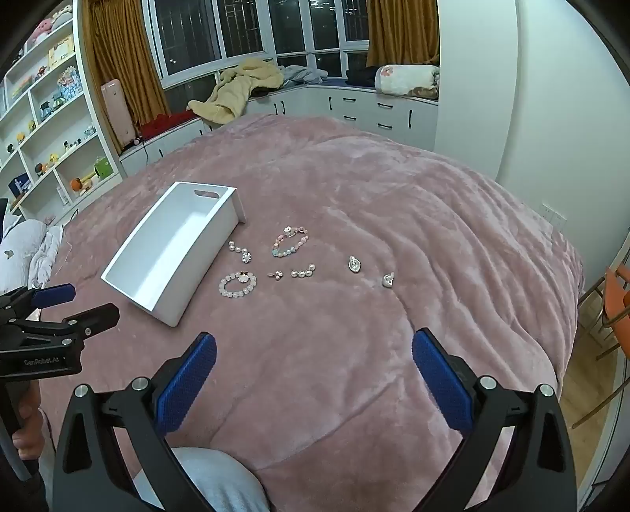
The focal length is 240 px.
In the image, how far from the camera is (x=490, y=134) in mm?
786

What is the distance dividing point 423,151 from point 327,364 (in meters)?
0.72

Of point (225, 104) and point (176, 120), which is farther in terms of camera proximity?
point (225, 104)

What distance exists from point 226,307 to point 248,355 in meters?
0.11

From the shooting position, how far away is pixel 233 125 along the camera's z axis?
1129mm

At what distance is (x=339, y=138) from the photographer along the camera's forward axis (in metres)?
0.79

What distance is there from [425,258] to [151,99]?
2256 millimetres

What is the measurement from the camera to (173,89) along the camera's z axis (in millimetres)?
1549

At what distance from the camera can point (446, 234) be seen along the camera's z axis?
415mm

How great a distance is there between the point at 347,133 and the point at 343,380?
842 millimetres

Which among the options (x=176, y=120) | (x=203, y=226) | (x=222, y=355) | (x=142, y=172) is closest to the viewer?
(x=222, y=355)

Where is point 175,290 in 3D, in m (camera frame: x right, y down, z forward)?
(-0.239, 0.049, 0.363)

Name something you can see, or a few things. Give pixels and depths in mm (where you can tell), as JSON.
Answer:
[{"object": "small charm", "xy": [276, 275], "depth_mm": 431}, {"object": "flower charm", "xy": [240, 252], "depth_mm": 477}, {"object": "white bead bracelet", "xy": [237, 284]}, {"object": "pastel bead bracelet", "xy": [290, 241]}, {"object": "orange chair", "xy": [614, 299]}, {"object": "empty white bin", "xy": [173, 252]}]

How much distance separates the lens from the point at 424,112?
125.1cm

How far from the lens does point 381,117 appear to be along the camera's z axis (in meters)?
1.54

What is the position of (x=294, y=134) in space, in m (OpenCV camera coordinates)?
(-0.077, -0.460, 0.785)

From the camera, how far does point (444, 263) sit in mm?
382

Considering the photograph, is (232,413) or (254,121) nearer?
(232,413)
